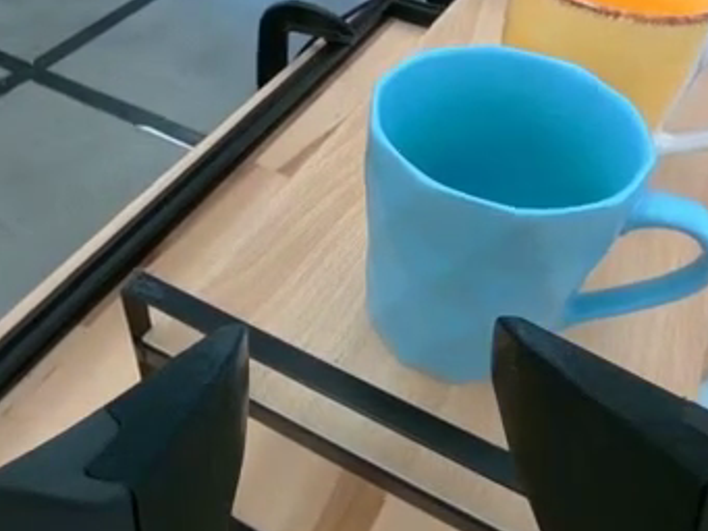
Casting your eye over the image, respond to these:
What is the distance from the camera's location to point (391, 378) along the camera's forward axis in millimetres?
260

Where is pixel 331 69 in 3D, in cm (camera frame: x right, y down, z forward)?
(-2.3, -19.3, 65.3)

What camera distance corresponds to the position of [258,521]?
1.199 feet

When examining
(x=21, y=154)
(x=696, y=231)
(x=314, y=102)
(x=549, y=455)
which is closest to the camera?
(x=549, y=455)

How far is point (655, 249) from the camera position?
0.322 m

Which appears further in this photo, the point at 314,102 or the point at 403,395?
the point at 314,102

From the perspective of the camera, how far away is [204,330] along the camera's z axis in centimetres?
23.1

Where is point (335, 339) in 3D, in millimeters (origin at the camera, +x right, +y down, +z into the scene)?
(-8, 29, 270)

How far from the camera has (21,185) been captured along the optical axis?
1.677 meters

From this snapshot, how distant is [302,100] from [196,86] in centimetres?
154.2

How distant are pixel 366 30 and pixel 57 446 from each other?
2.269ft

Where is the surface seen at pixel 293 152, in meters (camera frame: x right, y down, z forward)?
(-0.053, -0.098, 0.574)

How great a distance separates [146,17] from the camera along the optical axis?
229.7cm

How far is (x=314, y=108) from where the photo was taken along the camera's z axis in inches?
24.30

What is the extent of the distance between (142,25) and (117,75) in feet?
1.063

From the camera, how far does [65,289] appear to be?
434mm

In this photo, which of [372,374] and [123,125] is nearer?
[372,374]

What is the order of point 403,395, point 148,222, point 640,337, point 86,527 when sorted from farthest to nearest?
point 148,222, point 640,337, point 403,395, point 86,527

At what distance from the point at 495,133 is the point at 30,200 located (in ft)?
5.425

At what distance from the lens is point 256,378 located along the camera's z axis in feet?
0.833

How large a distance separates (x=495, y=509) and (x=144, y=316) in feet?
0.467

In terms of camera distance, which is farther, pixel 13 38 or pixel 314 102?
pixel 13 38
